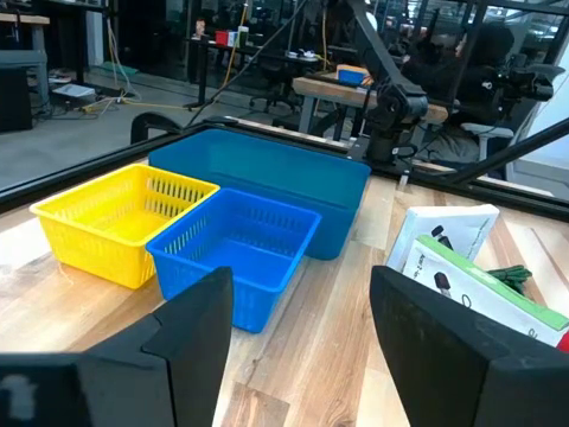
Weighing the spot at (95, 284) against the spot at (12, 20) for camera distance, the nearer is the spot at (95, 284).
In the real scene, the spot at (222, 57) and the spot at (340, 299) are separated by 173.7 in, point to point.
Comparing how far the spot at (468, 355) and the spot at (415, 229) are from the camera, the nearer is the spot at (468, 355).
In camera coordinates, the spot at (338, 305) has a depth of 14.3 in.
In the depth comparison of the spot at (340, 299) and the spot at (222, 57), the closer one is the spot at (340, 299).
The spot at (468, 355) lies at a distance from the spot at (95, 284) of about 13.0 in.
